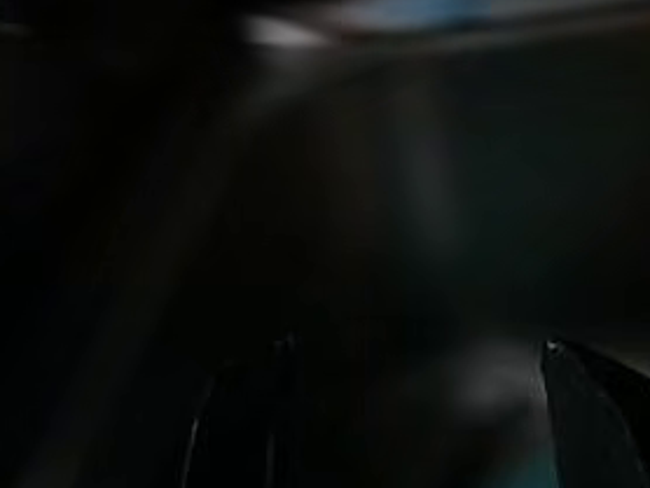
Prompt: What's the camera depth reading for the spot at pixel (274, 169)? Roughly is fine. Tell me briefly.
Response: About 367 millimeters from the camera.

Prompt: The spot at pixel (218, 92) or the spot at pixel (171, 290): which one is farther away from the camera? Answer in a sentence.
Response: The spot at pixel (218, 92) is further away.

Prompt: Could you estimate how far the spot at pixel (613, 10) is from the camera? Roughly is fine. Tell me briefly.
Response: Around 395 millimeters.

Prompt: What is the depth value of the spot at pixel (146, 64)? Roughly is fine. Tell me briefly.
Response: About 359 millimeters.

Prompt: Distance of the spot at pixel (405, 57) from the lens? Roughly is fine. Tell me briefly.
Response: Estimated at 408 millimeters.

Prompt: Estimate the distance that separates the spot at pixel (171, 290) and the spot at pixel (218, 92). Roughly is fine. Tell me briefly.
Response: Estimated: 115 millimeters.

